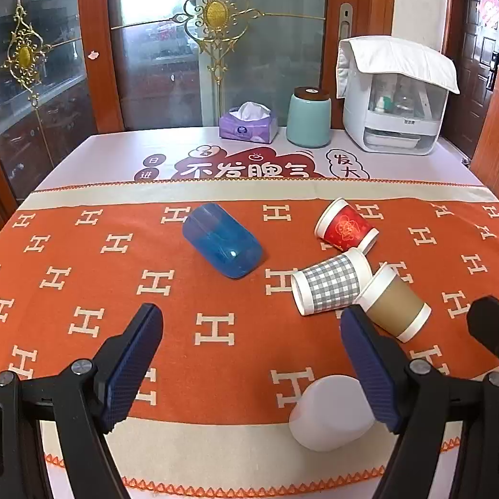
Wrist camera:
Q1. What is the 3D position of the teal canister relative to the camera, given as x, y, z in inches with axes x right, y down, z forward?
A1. [5.3, -10.4, 26.2]

